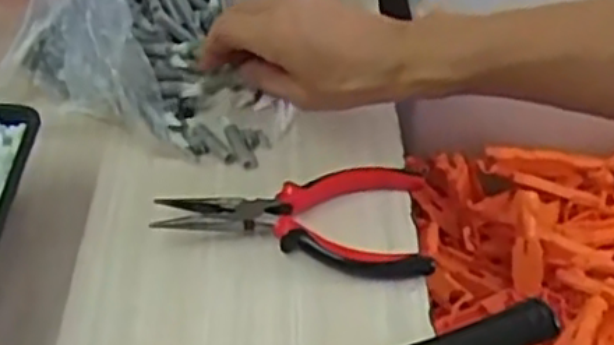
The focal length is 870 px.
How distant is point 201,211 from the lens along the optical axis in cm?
50.6

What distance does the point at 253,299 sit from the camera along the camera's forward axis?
0.472 metres

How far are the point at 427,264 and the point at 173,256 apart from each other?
14.2 centimetres

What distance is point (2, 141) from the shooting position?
1.617 feet

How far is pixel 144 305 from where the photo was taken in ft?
1.557

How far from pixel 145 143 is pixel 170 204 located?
61 millimetres

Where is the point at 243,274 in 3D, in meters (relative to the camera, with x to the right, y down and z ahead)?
(-0.036, 0.057, 0.484)

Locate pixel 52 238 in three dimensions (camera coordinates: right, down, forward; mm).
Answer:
(-154, 40, 514)

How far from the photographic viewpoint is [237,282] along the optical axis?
48.1 centimetres

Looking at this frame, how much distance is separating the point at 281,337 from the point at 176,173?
0.451ft

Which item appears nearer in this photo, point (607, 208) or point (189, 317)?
point (189, 317)

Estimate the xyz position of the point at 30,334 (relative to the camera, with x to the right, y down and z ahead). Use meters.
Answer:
(-0.151, 0.089, 0.462)

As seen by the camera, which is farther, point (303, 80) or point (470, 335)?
point (303, 80)

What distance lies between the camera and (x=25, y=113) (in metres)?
0.503

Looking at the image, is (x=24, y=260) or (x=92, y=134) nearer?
(x=24, y=260)

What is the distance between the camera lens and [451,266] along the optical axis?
74.8 centimetres

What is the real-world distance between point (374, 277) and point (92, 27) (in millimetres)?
255

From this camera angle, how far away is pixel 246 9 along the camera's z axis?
538 millimetres

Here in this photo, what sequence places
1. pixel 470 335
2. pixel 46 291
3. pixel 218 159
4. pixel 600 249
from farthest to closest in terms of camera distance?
pixel 600 249, pixel 218 159, pixel 46 291, pixel 470 335

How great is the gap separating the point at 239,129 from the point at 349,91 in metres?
0.089

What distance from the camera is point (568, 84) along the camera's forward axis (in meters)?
0.477

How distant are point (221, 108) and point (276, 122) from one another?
0.145ft

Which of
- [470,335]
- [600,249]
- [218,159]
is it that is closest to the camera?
[470,335]
